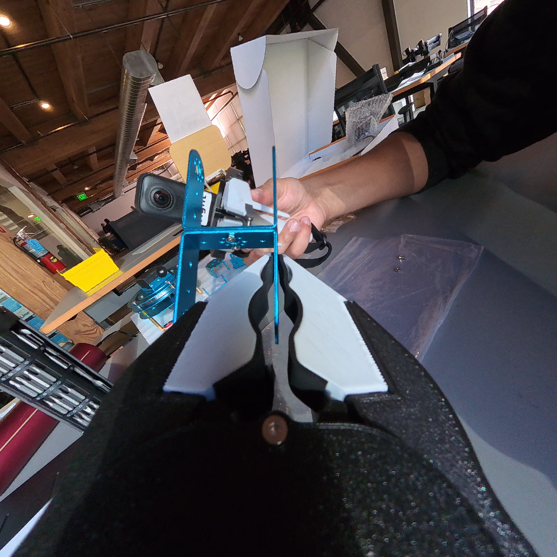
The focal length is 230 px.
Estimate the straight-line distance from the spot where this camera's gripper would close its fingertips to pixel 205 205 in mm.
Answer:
175

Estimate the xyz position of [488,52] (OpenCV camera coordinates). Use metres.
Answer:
(0.230, -0.247, 0.256)

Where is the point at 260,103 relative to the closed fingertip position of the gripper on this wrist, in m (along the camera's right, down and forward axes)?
(-0.035, -0.330, 0.307)

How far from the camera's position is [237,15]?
468.0 cm

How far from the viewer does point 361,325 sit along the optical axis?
84 mm

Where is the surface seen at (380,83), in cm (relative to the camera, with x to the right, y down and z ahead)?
(77.7, -148.8, 178.0)

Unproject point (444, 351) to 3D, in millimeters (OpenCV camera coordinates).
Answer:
(130, 57, 184)

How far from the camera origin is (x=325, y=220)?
0.342 metres

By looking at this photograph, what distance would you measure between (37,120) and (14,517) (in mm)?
7159

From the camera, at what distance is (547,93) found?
0.242 meters

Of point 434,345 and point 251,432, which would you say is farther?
point 434,345

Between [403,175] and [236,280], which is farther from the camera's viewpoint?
[403,175]

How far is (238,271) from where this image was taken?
0.489m

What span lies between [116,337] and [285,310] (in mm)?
564

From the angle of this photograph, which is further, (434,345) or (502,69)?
(502,69)

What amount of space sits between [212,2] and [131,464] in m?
5.660

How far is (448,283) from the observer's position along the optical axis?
0.231m

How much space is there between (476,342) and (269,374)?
0.596 feet

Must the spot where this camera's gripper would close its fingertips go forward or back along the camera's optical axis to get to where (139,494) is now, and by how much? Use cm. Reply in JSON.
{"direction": "back", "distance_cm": 11.0}

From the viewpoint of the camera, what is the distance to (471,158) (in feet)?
1.101

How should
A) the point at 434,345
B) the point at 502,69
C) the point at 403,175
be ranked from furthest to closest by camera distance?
the point at 403,175
the point at 502,69
the point at 434,345

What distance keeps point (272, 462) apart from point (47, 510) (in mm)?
43

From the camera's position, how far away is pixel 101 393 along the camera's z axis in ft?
0.927

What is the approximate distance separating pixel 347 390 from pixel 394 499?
0.077 feet

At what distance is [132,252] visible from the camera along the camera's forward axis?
1613 millimetres

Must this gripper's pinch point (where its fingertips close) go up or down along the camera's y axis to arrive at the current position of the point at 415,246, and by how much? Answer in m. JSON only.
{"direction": "up", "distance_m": 0.027}

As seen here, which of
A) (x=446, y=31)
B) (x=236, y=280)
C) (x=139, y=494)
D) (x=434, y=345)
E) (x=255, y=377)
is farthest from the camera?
(x=446, y=31)
